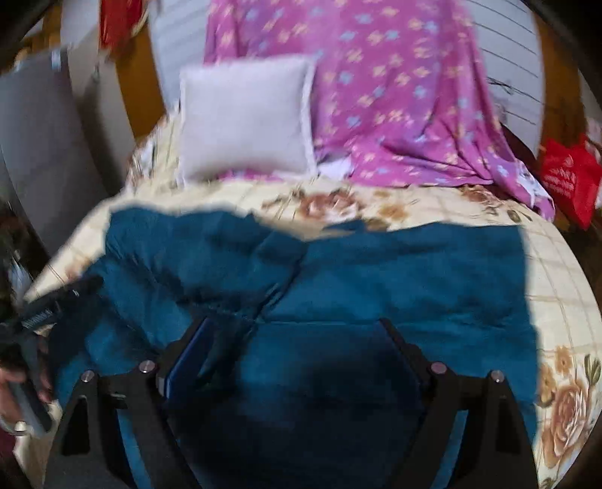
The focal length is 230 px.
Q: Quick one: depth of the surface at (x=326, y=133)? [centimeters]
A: approx. 66.0 centimeters
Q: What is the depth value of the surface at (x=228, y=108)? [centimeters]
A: approx. 51.0 centimeters
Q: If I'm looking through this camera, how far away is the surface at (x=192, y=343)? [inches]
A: approx. 3.4 inches
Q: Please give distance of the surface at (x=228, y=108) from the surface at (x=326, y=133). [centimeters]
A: approx. 31.8 centimeters
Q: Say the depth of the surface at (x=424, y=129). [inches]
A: approx. 21.2 inches
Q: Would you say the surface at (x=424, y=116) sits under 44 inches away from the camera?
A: yes
